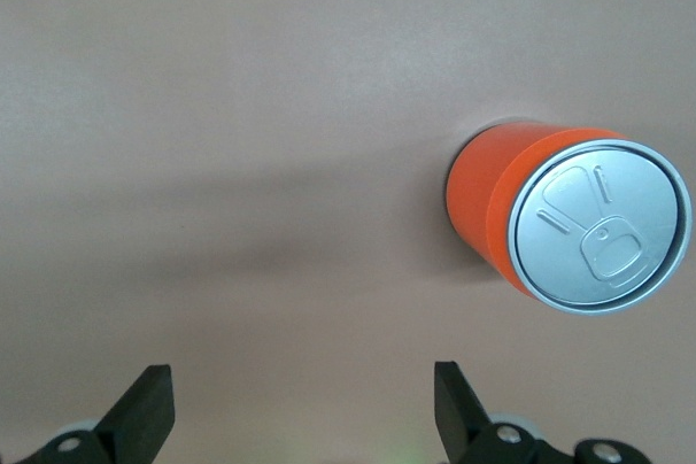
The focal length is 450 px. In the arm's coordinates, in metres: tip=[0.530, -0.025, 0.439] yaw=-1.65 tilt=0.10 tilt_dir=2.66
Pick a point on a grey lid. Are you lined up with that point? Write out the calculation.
Grey lid: at (600, 222)
Going straight down, the gripper lands at: (334, 184)
Gap right in the picture ≈ 0.244 m
Gap up in the picture ≈ -0.005 m
Picture right, in the arm's axes = (cos(yaw), sin(yaw)) = (cos(-1.65), sin(-1.65)) = (-0.079, -0.997)
Picture up, in the arm's axes = (-sin(yaw), cos(yaw)) = (0.997, -0.079)
Move = gap right · picture right + gap up · picture up = 0.244 · (-0.079, -0.997) + (-0.005) · (0.997, -0.079) = (-0.024, -0.243) m
Target = tip + move = (0.530, -0.025) + (-0.024, -0.243) = (0.506, -0.268) m
Length of the move = √((-0.024)² + (-0.243)²) = 0.244 m
Lined up (within 0.02 m)? 0.244 ≥ 0.02, so no
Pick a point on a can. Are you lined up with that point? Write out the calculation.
Can: at (577, 211)
Going straight down, the gripper lands at: (334, 184)
Gap right in the picture ≈ 0.222 m
Gap up in the picture ≈ 0.005 m, after correcting for the viewing angle (in raw pixels, the point is below the landing spot)
Picture right, in the arm's axes = (cos(yaw), sin(yaw)) = (cos(-1.65), sin(-1.65)) = (-0.079, -0.997)
Picture up, in the arm's axes = (-sin(yaw), cos(yaw)) = (0.997, -0.079)
Move = gap right · picture right + gap up · picture up = 0.222 · (-0.079, -0.997) + 0.005 · (0.997, -0.079) = (-0.013, -0.222) m
Target = tip + move = (0.530, -0.025) + (-0.013, -0.222) = (0.517, -0.247) m
Length of the move = √((-0.013)² + (-0.222)²) = 0.222 m
Lined up (within 0.02 m)? 0.222 ≥ 0.02, so no
